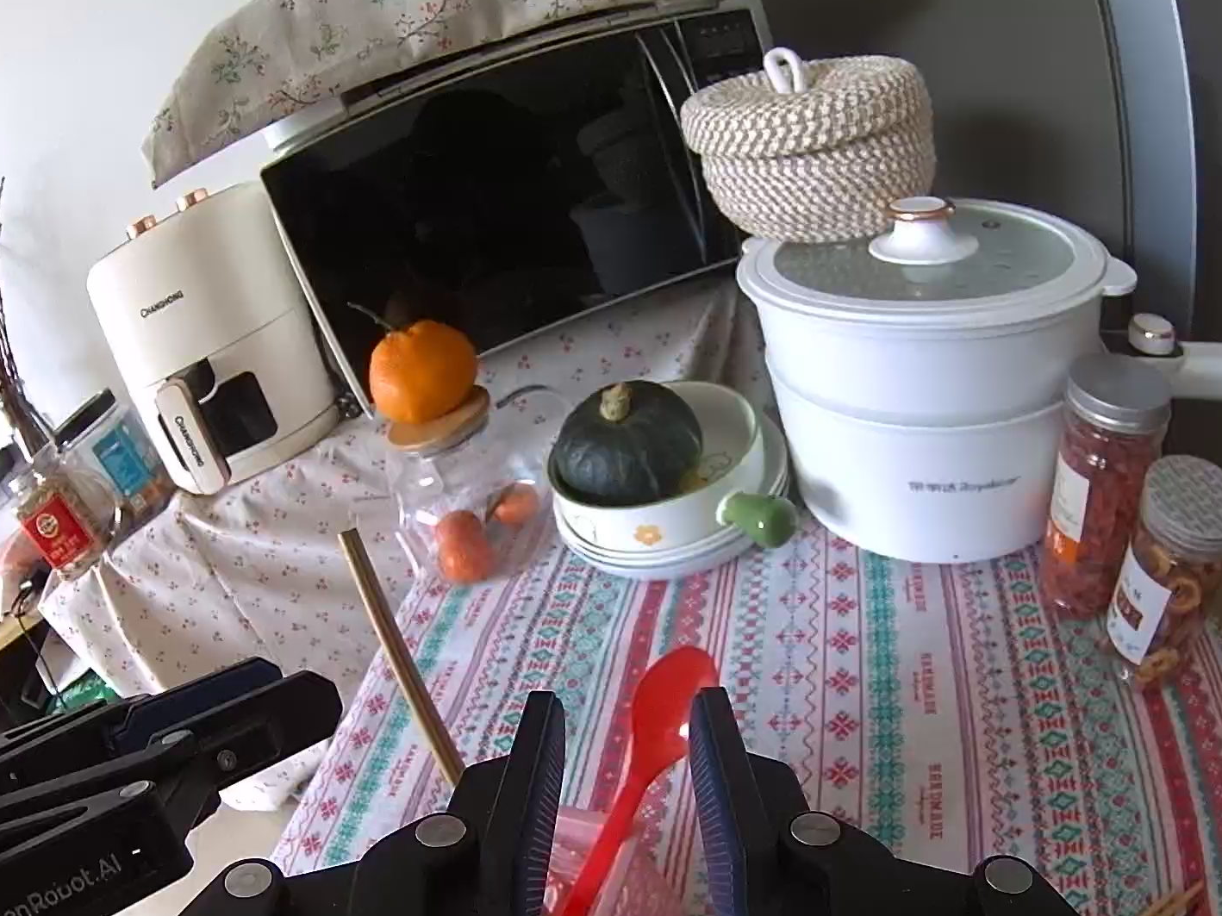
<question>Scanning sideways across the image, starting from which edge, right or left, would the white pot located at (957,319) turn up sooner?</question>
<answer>right</answer>
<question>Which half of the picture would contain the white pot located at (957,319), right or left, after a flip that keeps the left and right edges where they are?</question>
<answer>right</answer>
